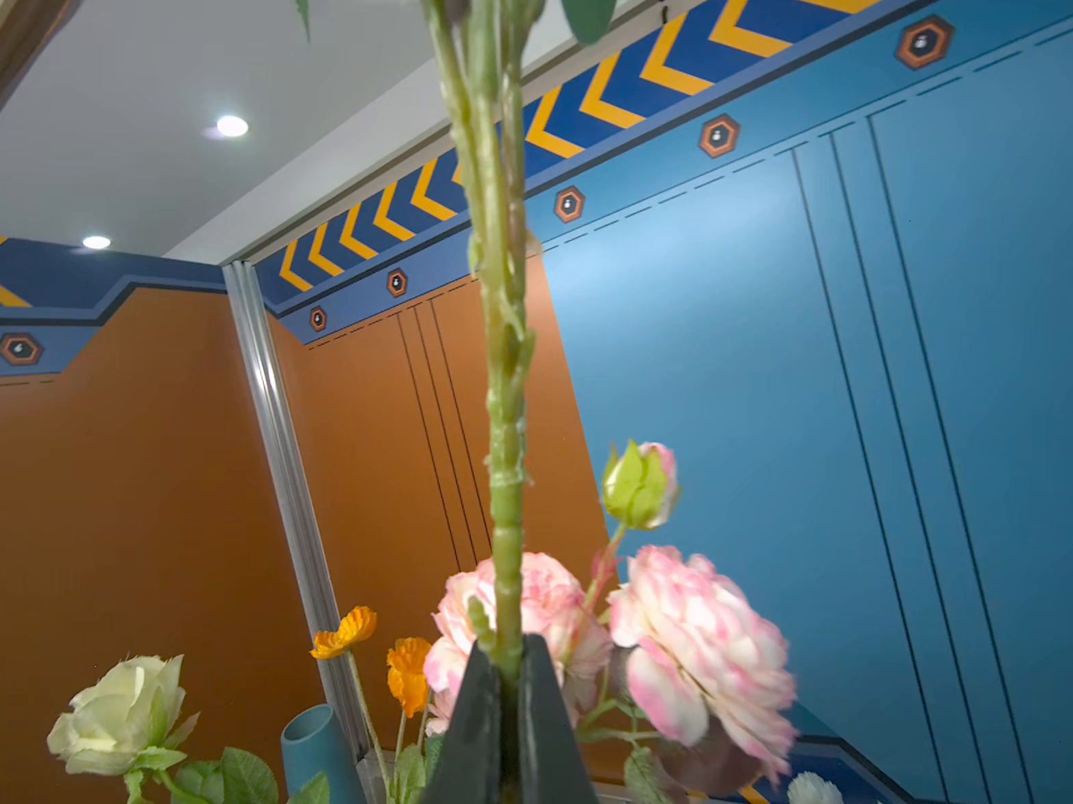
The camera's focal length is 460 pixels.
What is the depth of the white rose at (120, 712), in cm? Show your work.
Real size ≈ 5.3 cm
Endpoints: (102, 677), (141, 751)
Size in pixels = √((141 - 102)² + (751 - 677)²) = 84 px
Depth = focal length · real size / size in pixels = 460 · 5.3 / 84 = 29.0 cm
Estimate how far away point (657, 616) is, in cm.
18.0
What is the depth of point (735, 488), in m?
0.589
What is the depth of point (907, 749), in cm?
53.8
